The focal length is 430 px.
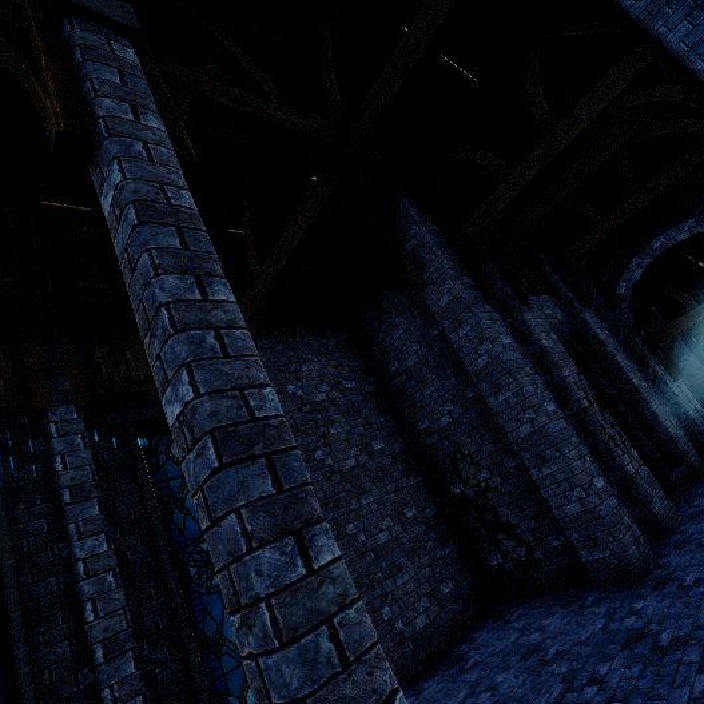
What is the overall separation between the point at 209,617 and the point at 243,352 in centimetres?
553

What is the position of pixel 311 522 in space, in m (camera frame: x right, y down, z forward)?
(-0.20, 0.87, 2.14)

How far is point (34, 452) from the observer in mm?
5979

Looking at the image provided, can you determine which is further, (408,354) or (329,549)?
(408,354)

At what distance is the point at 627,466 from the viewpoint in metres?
8.15

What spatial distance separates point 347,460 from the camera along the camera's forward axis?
28.4ft

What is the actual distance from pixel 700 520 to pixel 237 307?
924 centimetres

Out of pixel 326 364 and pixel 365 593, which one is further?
pixel 326 364

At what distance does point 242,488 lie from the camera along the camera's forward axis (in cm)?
205

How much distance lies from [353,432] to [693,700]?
21.3 feet

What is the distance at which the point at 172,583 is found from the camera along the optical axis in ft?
19.3

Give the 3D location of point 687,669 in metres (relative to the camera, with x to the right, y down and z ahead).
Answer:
(3.20, 3.04, 3.91)

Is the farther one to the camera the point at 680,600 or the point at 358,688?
the point at 680,600

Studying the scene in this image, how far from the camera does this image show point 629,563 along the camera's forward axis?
649 centimetres

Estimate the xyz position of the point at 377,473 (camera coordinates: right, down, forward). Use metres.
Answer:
(0.54, 2.57, 8.90)

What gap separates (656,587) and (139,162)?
7.94 meters

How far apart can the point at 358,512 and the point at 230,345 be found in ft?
21.2

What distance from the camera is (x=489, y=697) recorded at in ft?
17.0

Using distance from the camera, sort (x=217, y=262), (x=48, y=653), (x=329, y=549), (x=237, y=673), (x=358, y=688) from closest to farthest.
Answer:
(x=358, y=688)
(x=329, y=549)
(x=217, y=262)
(x=48, y=653)
(x=237, y=673)

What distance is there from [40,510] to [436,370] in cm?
718

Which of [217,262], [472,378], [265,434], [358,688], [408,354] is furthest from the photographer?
[408,354]

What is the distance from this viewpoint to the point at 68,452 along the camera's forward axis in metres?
5.97

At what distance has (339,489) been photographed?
26.8ft
